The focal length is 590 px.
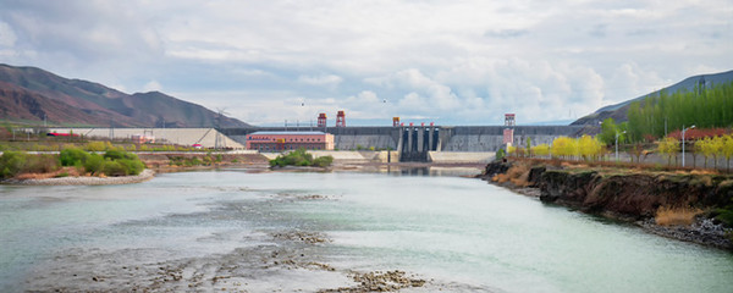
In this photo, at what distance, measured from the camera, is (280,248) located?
2534 centimetres

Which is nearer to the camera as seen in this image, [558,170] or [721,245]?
[721,245]

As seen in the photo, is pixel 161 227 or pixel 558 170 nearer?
pixel 161 227

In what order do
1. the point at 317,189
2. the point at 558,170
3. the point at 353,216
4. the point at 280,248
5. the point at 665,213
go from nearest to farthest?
the point at 280,248 < the point at 665,213 < the point at 353,216 < the point at 558,170 < the point at 317,189

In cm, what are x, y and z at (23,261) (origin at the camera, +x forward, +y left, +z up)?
(2181, 1276, -430)

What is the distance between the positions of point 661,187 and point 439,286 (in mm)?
19122

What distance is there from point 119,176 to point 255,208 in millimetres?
34803

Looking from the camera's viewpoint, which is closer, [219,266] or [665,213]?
[219,266]

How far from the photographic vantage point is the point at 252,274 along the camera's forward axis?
66.6 ft

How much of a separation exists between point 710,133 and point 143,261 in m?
52.1

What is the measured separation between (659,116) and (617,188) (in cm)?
4023

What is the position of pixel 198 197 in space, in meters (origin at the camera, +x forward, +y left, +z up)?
(50.00, 14.33, -4.33)

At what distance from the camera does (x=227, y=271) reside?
20.6m

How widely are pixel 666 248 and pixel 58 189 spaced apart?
49.7m

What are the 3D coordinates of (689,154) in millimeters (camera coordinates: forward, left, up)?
(45875, -25296, -622)

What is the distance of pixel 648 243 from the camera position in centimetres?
2664

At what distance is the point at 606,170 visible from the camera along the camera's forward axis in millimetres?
43375

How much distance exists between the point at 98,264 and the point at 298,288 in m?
8.25

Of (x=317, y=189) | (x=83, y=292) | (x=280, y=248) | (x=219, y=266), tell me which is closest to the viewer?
(x=83, y=292)

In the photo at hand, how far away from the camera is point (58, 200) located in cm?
4334

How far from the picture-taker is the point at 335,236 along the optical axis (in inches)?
1142

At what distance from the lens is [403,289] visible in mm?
18484

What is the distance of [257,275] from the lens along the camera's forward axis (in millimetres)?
20141
